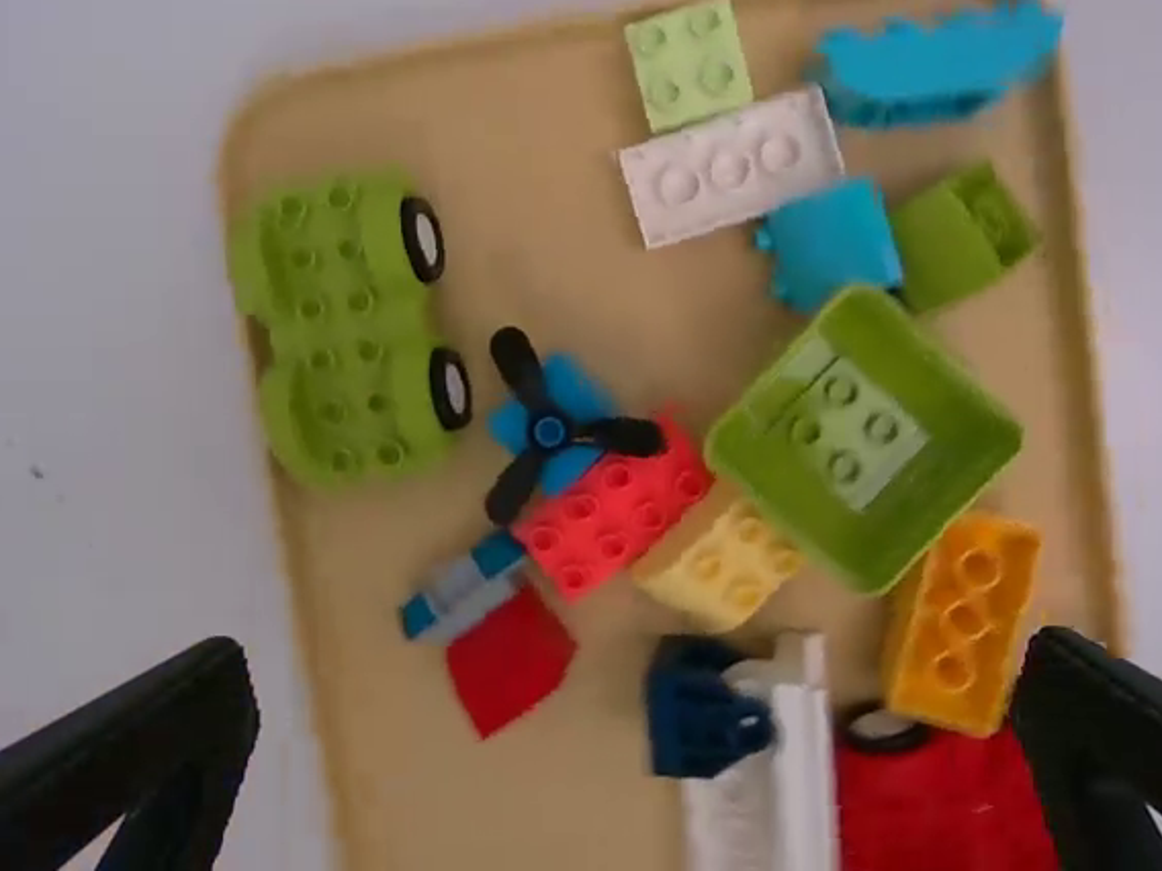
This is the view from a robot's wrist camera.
What's the range from the camera to the orange brick at column 962, row 620?
24.4 cm
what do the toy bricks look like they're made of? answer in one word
plastic
Depth estimate for the green bin at column 794, row 506, please.
23.1 cm
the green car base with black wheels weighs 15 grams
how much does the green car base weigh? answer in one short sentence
the green car base weighs 15 grams.
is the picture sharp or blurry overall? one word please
blurry
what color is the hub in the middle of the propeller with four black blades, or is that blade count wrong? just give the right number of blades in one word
three
Jaw opening for the green bin at column 794, row 506?
6.6 cm
